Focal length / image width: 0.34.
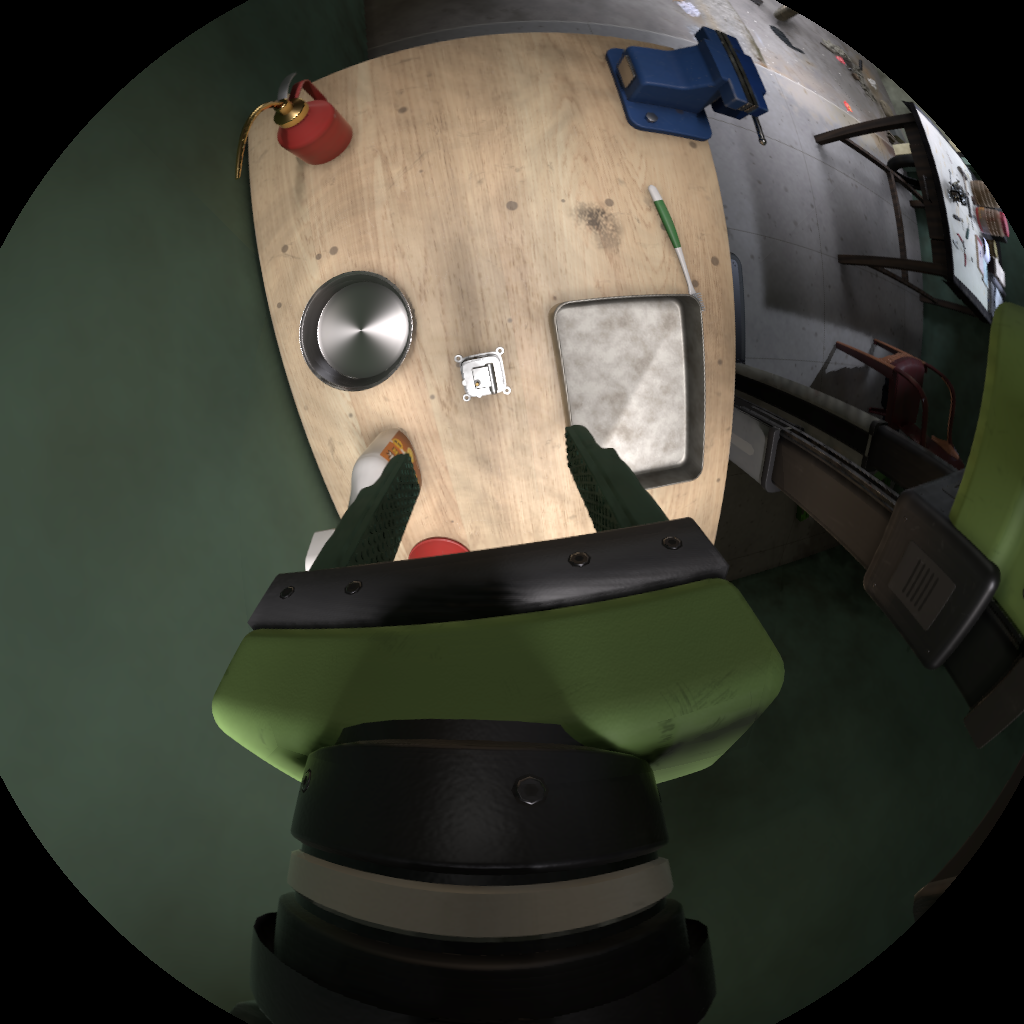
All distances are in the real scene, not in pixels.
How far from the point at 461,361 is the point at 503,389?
0.214ft

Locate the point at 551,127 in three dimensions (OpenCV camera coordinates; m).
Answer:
(0.049, -0.479, 0.237)

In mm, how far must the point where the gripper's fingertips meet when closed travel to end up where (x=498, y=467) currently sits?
307

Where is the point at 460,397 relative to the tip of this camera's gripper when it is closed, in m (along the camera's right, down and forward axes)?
(-0.055, -0.121, 0.250)

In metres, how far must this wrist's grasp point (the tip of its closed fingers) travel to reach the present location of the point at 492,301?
0.295

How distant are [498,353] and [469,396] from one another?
0.221 ft

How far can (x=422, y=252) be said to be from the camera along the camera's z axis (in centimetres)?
32.9

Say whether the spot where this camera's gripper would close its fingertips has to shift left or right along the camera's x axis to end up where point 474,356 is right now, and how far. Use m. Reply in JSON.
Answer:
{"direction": "left", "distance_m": 0.035}

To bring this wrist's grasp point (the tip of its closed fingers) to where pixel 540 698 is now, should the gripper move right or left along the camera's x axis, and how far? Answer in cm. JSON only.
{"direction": "right", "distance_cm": 1.6}

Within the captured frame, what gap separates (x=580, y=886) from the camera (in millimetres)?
20

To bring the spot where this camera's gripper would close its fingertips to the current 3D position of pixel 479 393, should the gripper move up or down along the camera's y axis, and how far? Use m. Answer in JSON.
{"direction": "up", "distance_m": 0.117}

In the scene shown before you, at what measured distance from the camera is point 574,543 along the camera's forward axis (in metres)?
0.074

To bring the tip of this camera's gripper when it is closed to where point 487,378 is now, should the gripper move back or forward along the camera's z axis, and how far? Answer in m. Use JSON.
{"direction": "forward", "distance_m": 0.205}

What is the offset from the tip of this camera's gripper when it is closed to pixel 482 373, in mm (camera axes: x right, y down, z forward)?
(-23, -134, 202)

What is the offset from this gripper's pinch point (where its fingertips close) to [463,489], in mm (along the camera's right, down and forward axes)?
(-59, -5, 321)

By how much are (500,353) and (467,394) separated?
0.224 ft

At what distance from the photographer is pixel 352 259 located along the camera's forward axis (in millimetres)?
323

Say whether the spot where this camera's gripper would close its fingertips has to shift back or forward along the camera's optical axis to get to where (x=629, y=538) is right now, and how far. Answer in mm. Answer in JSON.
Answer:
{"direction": "back", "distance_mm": 110}

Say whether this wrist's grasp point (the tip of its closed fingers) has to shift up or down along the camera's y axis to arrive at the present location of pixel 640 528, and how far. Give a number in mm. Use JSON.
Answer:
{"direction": "down", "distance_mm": 32}

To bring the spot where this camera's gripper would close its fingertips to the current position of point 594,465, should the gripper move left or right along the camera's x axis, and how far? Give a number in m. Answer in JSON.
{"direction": "right", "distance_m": 0.044}
